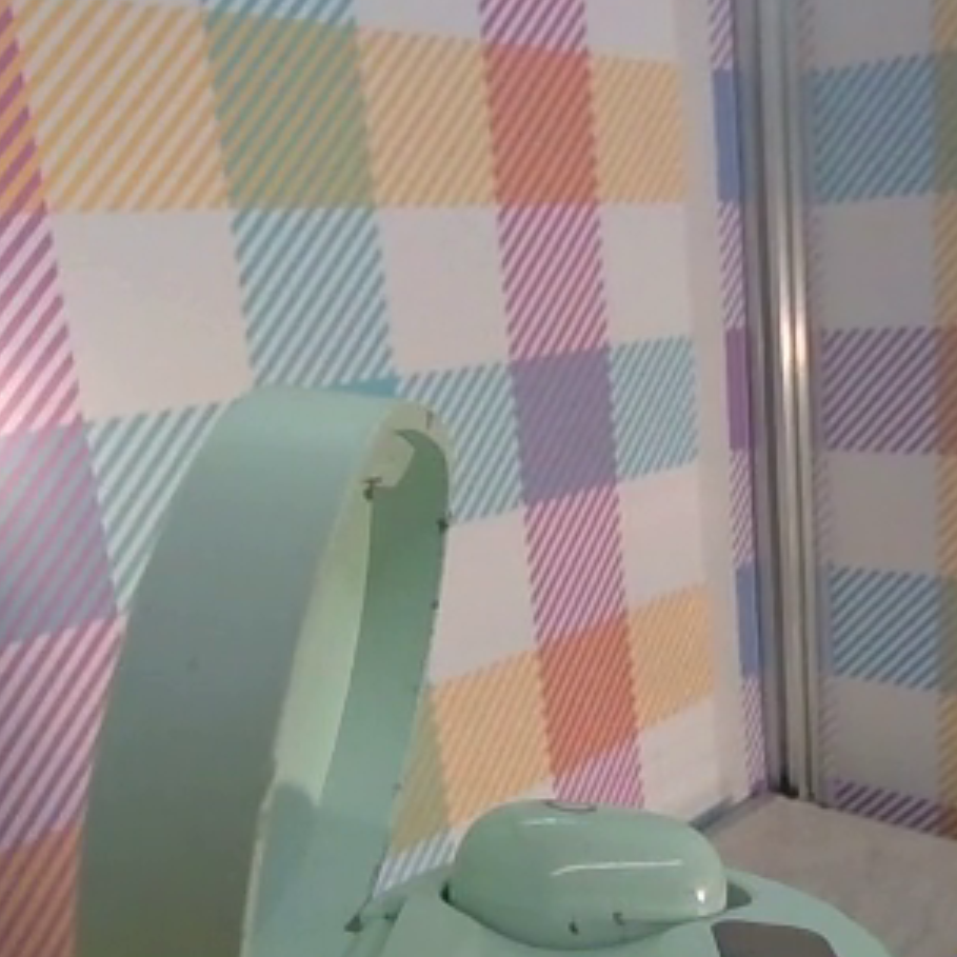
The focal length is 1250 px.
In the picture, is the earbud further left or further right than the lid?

right

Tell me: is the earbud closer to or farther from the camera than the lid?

farther

